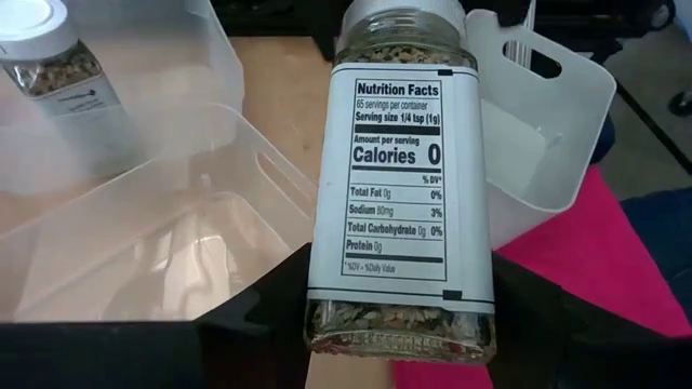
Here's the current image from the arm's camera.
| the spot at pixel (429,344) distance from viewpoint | 7.1 centimetres |
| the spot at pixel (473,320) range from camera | 7.2 centimetres |
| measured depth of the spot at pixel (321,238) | 7.9 centimetres |
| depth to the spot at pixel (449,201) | 8.0 centimetres |
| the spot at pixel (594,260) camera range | 27.3 centimetres |
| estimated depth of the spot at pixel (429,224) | 7.8 centimetres |
